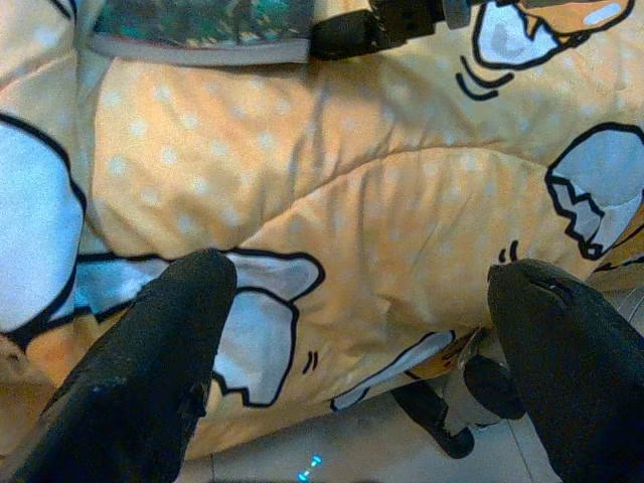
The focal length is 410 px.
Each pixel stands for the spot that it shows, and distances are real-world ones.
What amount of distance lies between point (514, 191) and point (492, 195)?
0.062 ft

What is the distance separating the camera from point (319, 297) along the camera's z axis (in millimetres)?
315

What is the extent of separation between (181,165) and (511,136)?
9.22 inches

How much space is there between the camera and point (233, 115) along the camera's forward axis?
0.260 metres

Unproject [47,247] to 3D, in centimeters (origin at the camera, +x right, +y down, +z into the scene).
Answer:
(-14.6, 0.3, 21.3)

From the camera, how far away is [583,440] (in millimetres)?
65

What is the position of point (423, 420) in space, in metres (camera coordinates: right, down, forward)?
(0.179, 0.331, 0.755)

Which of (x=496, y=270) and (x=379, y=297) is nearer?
(x=496, y=270)

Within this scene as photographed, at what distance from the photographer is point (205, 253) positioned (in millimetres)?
94

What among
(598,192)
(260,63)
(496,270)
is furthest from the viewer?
(598,192)

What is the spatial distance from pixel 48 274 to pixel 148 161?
82mm

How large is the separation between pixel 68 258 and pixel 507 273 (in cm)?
22.3

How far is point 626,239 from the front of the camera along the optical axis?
0.377 m

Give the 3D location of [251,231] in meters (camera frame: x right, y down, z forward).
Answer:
(-0.049, -0.006, 0.268)

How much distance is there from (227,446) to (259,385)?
0.683 feet

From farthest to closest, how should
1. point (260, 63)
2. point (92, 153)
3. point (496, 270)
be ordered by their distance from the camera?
1. point (260, 63)
2. point (92, 153)
3. point (496, 270)

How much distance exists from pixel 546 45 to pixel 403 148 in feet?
0.521

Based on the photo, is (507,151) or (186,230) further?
(507,151)

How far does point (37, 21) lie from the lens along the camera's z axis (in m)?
0.219

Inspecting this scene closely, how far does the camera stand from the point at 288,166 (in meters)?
0.261

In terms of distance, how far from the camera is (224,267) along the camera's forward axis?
0.316 feet

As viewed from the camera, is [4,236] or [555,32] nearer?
[4,236]

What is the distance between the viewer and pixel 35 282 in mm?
212
